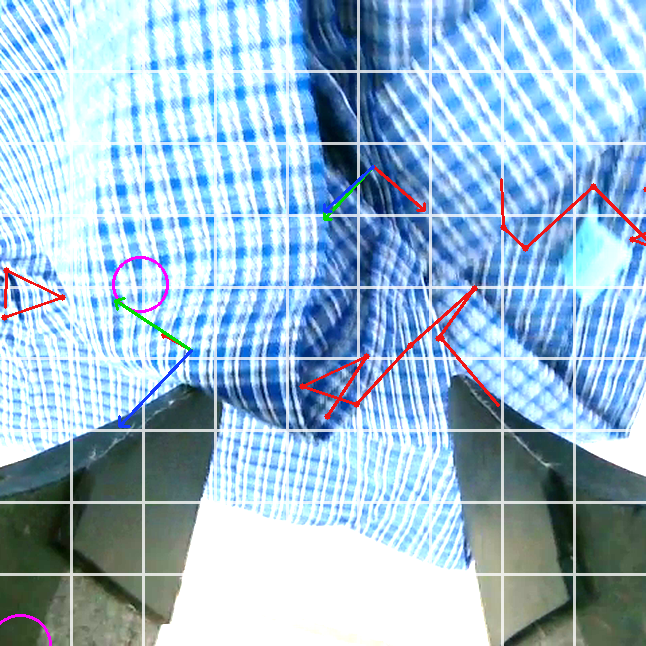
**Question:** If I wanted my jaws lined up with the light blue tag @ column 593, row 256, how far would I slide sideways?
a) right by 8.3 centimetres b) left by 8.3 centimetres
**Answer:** a

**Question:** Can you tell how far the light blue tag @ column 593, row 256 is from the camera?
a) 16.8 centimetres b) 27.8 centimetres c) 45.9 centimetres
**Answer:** a

